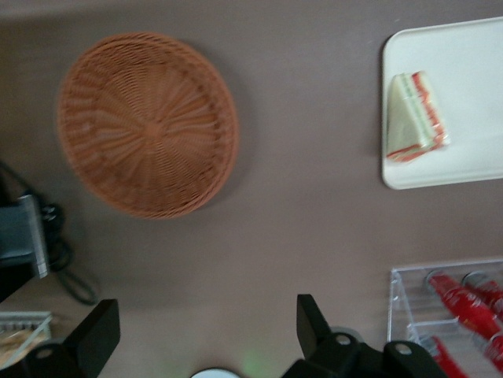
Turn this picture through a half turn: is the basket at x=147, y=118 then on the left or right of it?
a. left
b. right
b
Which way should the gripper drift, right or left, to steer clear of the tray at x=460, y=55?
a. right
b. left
b
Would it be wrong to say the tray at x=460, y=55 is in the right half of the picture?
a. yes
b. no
b
